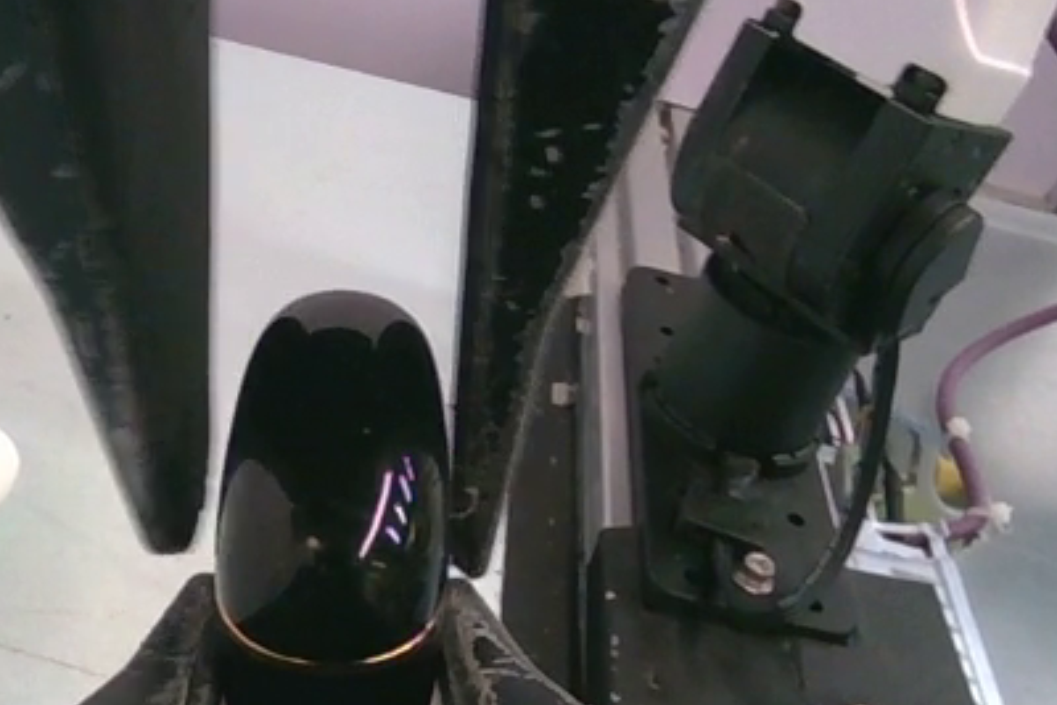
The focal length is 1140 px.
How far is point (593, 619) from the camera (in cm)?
36.1
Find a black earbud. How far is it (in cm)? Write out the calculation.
Position in the image: (334, 466)
Edges: (218, 545), (445, 545)
Size in the image = 445 - 218 = 227 px
Physical size: about 2.3 cm
Depth = focal length * physical size / size in the image = 1140 * 2.3 / 227 = 11.6 cm
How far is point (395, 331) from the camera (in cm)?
12.8
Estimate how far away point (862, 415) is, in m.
0.444
